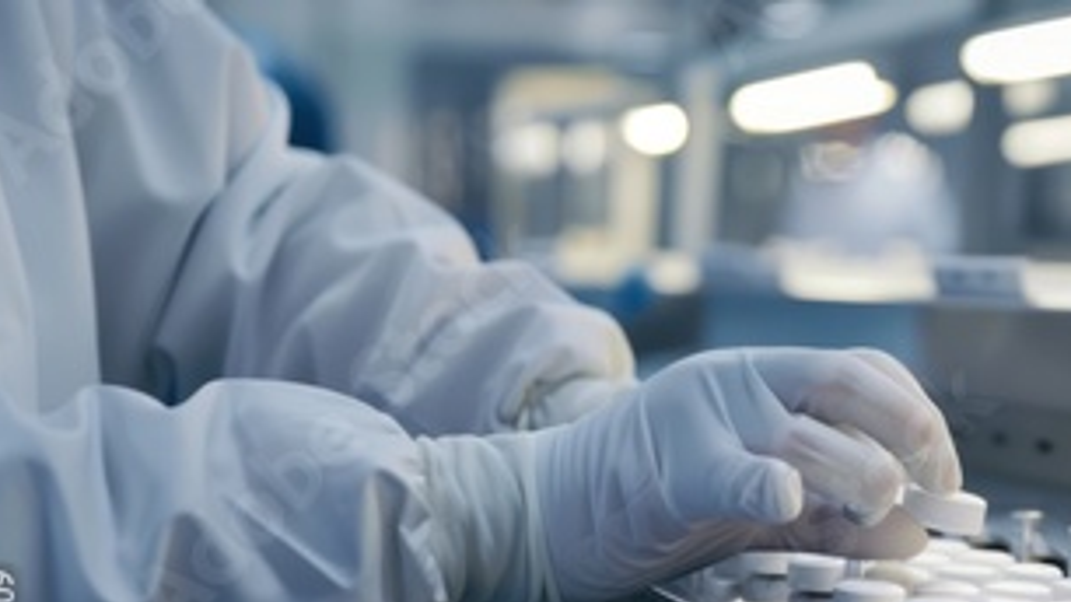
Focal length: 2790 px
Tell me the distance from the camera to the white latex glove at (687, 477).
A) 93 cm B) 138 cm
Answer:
A)
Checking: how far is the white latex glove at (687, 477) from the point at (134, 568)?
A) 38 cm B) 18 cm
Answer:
B)
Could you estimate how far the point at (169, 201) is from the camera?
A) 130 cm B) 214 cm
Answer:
A)
